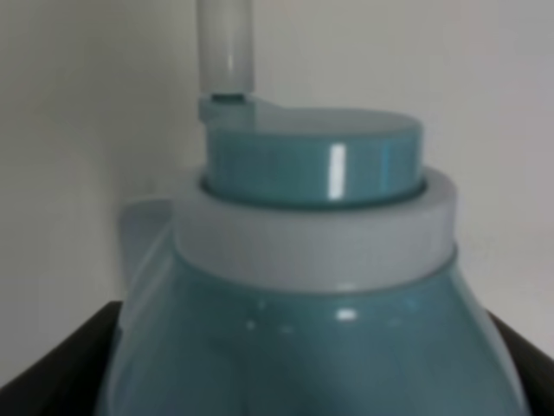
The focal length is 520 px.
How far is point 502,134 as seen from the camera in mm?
287

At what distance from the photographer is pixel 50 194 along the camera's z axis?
0.993 ft

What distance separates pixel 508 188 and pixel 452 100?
57 mm

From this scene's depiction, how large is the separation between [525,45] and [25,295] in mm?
314

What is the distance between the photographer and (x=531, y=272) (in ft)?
0.955

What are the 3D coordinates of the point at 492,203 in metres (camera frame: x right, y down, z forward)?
(0.120, -0.005, 0.290)

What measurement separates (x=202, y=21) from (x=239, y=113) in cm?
5.6

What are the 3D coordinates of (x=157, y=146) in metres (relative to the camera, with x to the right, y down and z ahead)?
(-0.066, -0.037, 0.297)

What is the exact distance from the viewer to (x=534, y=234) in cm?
29.0

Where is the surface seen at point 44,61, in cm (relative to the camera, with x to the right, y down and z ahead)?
(-13.0, -8.5, 29.8)

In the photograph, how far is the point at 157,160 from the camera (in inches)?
11.72

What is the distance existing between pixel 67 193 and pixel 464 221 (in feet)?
0.739

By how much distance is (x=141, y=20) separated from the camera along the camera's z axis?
293 millimetres

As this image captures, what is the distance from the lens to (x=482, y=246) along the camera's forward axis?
29.1cm

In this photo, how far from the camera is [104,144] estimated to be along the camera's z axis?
29.9cm

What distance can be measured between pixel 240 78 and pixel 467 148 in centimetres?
13.1

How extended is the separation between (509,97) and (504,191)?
0.166 ft

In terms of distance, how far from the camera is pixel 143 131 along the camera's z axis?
297mm
